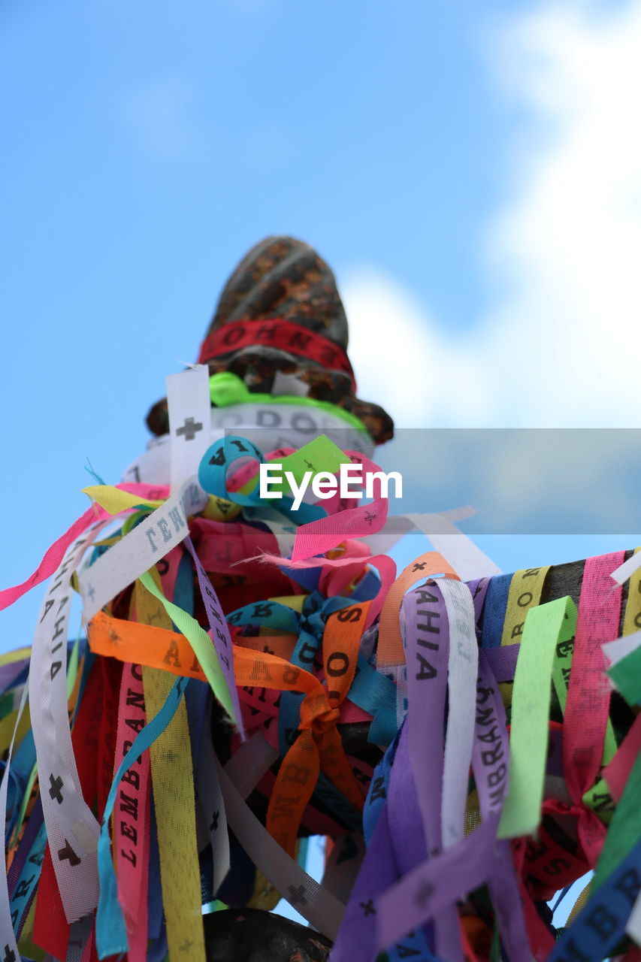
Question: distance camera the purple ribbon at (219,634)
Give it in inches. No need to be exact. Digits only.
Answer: 19

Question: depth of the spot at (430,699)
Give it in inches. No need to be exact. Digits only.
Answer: 18

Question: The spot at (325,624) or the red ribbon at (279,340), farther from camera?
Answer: red ribbon at (279,340)

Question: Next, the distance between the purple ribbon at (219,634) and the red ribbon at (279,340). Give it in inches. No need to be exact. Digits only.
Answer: 9

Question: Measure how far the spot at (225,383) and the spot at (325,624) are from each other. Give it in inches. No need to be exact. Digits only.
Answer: 6

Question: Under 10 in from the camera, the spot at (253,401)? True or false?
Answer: false

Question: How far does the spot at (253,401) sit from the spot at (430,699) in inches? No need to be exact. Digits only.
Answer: 9

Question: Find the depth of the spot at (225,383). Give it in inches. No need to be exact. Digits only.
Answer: 26

